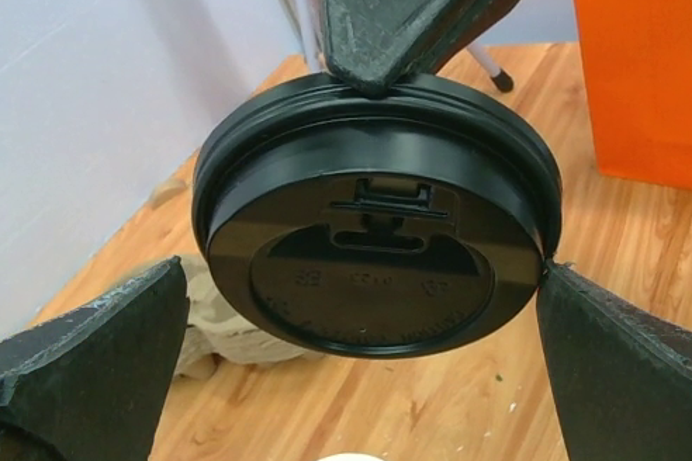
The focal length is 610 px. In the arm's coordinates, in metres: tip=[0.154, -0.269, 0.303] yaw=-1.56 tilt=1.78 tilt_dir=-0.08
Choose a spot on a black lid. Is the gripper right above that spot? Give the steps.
Black lid: pixel (376, 204)
Spot straight below the gripper: (362, 275)
Gap right in the picture: about 0.013 m
Gap up in the picture: about -0.009 m, ignoring height (the point only appears above the landing spot because of the viewpoint)
Picture right, in the arm's axes = (cos(yaw), sin(yaw)) = (cos(-1.56), sin(-1.56)) = (0.011, -1.000)
Picture up, in the arm's axes = (-sin(yaw), cos(yaw)) = (1.000, 0.011)
Move = gap right * picture right + gap up * picture up = 0.013 * (0.011, -1.000) + (-0.009) * (1.000, 0.011) = (-0.009, -0.013) m
Goal = tip + move = (0.154, -0.269) + (-0.009, -0.013) = (0.145, -0.282) m
Length of the move = sqrt((-0.009)^2 + (-0.013)^2) = 0.016 m
Lined up (within 0.02 m)? 0.016 < 0.02, so yes
